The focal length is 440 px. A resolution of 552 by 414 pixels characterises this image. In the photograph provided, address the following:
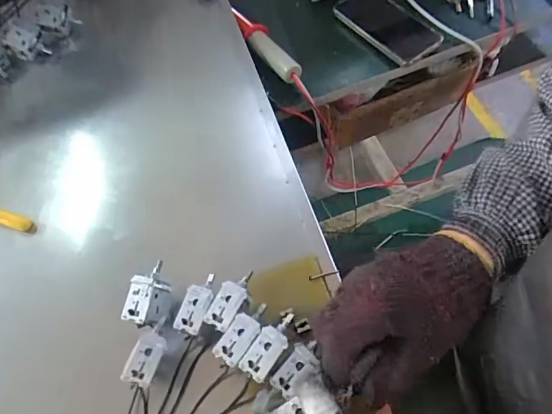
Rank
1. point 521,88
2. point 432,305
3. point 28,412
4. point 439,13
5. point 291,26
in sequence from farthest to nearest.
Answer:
point 521,88
point 291,26
point 439,13
point 28,412
point 432,305

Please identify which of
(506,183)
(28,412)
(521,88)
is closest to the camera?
(506,183)

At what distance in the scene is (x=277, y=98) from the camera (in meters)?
0.604

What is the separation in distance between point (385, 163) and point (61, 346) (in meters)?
0.929

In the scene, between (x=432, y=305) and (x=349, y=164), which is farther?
(x=349, y=164)

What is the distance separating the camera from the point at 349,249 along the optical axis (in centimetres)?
116.8

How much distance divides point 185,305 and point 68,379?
0.339 m

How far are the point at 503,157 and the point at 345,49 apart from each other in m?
0.381

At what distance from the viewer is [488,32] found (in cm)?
63.7

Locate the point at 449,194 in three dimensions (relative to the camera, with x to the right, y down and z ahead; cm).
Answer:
(47.7, -3.6, 117.7)

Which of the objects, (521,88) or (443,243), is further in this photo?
(521,88)

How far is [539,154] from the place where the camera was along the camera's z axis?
0.343m

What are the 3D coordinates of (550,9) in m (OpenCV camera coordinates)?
(0.420, -0.303, 0.633)

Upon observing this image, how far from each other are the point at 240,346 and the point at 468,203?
8.78 inches

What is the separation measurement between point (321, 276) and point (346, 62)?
15.34 inches

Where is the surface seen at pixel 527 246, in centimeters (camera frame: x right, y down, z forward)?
(19.5, 3.0, 33.3)

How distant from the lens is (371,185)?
3.124 feet

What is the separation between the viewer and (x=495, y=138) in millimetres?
1386

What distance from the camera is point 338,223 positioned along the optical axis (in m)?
1.175

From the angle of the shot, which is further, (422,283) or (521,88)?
(521,88)

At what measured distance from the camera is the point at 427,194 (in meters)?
1.173

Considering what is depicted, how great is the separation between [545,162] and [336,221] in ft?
2.745

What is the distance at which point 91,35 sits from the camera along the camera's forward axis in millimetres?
655
